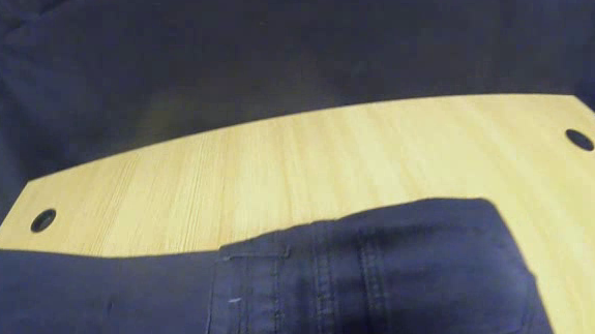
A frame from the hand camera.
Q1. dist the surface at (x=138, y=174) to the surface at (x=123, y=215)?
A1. Somewhere around 0.093m.

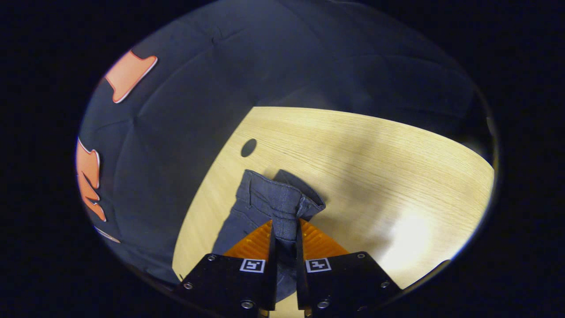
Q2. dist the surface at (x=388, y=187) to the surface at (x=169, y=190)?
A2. Somewhere around 0.530m.

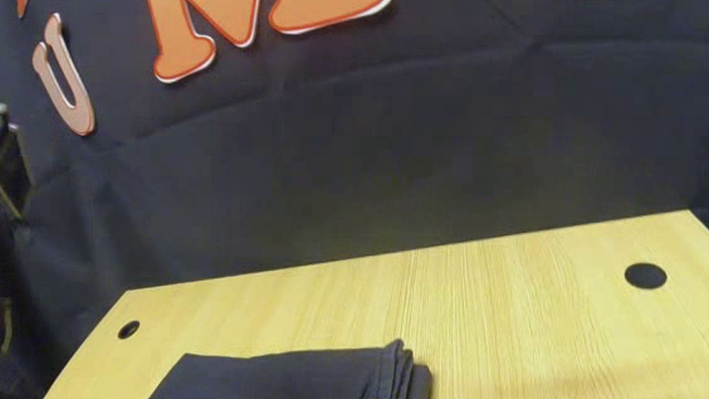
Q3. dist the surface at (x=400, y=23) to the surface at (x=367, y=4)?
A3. Somewhere around 0.047m.

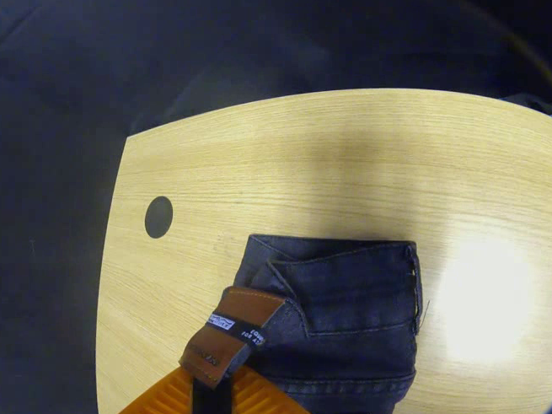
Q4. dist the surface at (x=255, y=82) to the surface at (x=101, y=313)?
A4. Somewhere around 0.542m.

